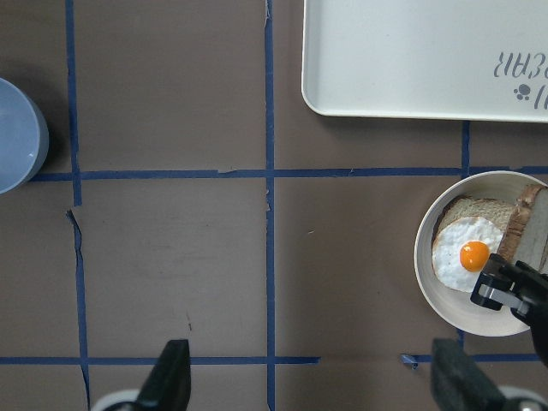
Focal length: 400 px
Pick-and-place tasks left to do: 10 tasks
**Distance of pixel 376,124 from the lens? Answer in a sentence.**
It's 49.1 centimetres away.

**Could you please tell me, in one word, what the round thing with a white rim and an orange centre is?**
Egg

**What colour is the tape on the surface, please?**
Dark blue

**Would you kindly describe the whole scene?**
A brown surface is marked with a grid of blue tape, with a white tray at the top right and a blue round dish at the left edge. On the right, a pale bowl holds bread and a fried egg, and a black gripper reaches over it. More dark gripper parts show along the bottom edge.

**does the camera sit more than 36 centimetres from the fried egg at pixel 467,248**
yes

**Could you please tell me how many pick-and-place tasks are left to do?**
There are 10 tasks left to do.

